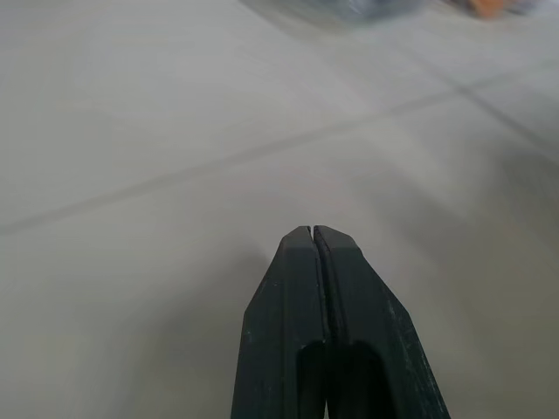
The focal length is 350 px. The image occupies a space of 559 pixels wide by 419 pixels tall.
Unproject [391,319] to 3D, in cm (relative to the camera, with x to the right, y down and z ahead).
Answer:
(2.0, 2.0, 6.2)

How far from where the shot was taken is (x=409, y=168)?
0.17m

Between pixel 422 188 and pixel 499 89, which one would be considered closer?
pixel 422 188

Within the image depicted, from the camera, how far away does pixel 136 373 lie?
0.285 feet

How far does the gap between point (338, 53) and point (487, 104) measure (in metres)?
0.11

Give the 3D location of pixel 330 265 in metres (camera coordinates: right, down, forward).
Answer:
(0.011, 0.012, 0.072)

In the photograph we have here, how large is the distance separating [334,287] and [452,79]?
0.845 feet

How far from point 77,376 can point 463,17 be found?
462mm

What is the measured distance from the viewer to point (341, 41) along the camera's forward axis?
269mm

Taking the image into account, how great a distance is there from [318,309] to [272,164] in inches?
4.11

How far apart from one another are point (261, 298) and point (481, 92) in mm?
270

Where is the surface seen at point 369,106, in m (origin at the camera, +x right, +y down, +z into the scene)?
(0.055, -0.064, 0.210)

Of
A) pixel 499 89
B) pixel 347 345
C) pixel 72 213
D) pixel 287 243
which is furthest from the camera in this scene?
pixel 499 89

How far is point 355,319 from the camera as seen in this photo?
0.199ft

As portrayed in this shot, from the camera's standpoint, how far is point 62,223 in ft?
0.39

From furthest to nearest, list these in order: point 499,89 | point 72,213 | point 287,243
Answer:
point 499,89 → point 72,213 → point 287,243

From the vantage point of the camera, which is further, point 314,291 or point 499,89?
point 499,89

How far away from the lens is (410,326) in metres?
0.06

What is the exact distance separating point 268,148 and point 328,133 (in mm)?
37

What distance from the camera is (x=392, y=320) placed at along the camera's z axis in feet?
0.20

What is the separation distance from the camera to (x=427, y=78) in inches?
10.02

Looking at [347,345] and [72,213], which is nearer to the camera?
[347,345]

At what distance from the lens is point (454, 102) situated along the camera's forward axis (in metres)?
0.24
